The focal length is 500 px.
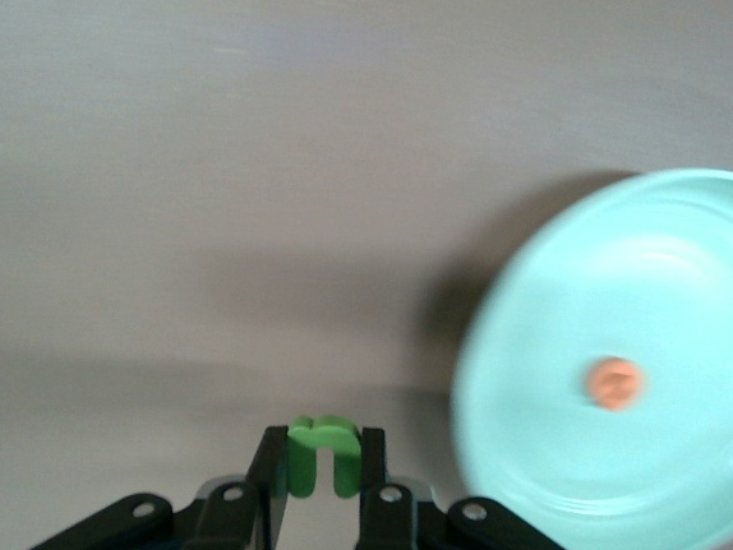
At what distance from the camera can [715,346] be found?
0.252 meters

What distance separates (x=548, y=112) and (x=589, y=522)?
0.208 metres

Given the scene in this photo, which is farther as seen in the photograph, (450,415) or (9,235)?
(450,415)

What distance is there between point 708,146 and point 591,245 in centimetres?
7.7

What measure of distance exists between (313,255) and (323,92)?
0.221 feet

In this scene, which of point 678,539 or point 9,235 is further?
point 678,539

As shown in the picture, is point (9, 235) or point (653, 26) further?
point (653, 26)

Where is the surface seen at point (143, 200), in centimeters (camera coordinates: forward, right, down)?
(19.7, -9.0, -3.0)

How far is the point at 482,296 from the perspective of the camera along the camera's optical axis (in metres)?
0.230

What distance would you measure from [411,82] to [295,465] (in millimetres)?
154

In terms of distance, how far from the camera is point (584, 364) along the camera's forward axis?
0.241 meters

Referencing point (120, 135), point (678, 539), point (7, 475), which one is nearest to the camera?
point (120, 135)

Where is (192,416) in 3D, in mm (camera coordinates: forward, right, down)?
(220, -79, 64)

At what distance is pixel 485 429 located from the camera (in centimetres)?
22.9

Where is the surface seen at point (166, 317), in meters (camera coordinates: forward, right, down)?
(0.209, -0.085, 0.018)

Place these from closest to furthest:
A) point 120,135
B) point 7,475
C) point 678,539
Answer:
point 120,135 → point 7,475 → point 678,539

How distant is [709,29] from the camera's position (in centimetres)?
22.2

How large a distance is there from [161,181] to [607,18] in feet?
0.657

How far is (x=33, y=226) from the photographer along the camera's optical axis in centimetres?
19.3

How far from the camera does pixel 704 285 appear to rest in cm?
24.2

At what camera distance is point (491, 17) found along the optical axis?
205 millimetres

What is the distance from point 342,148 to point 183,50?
0.235 ft

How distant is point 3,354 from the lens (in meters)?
0.201
